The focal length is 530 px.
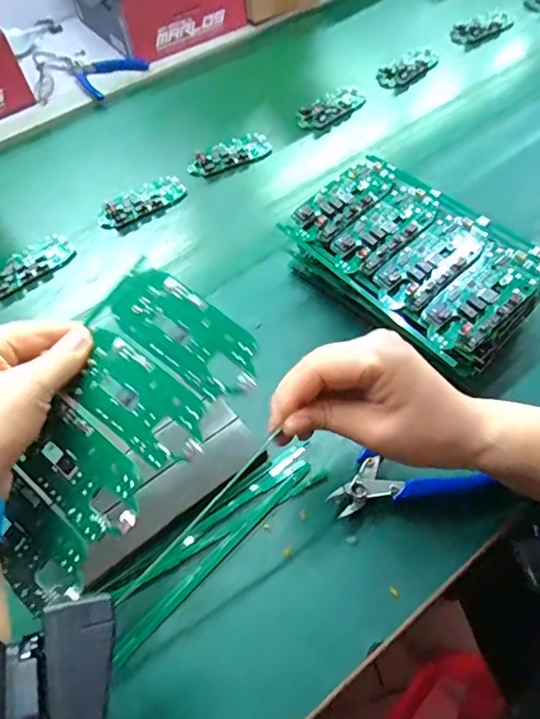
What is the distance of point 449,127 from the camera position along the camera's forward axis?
0.597 metres

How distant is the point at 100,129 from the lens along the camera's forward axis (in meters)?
0.739

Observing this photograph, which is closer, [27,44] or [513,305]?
[513,305]

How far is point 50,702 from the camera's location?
0.709 ft

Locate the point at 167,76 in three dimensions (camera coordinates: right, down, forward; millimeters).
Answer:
(-143, -393, 736)

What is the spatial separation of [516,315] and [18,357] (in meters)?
0.336

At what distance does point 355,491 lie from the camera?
36.1cm

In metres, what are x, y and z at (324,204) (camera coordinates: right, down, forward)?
(0.046, -0.130, 0.444)

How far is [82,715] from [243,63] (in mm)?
837

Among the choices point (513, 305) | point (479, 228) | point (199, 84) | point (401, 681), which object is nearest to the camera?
point (513, 305)

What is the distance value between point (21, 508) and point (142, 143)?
2.048ft

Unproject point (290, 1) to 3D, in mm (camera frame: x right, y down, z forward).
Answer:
(30, -529, 781)

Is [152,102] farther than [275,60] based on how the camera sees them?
No

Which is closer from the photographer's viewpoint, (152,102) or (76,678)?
(76,678)

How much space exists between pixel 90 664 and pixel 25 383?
0.133 m

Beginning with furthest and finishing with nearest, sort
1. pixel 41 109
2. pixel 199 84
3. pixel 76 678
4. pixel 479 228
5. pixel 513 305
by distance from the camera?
1. pixel 199 84
2. pixel 41 109
3. pixel 479 228
4. pixel 513 305
5. pixel 76 678

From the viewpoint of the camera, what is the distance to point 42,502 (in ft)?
0.958

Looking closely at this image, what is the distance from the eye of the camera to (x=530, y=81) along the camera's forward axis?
0.705m

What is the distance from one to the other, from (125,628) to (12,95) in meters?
0.659

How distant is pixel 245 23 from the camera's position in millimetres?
768

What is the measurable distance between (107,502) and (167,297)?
0.404 feet

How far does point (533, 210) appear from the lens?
1.699ft

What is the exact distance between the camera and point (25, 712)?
21.1cm
